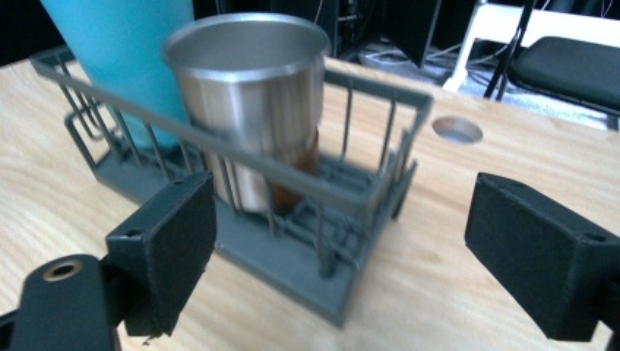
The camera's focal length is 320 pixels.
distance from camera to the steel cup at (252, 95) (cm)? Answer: around 12.8 centimeters
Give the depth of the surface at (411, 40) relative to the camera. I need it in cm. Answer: around 161.9 centimeters
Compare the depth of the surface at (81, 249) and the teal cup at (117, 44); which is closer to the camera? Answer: the teal cup at (117, 44)
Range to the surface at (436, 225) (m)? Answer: around 0.233 meters
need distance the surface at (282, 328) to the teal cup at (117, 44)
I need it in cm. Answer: around 17.7 centimeters
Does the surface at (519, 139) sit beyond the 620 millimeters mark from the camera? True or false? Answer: false
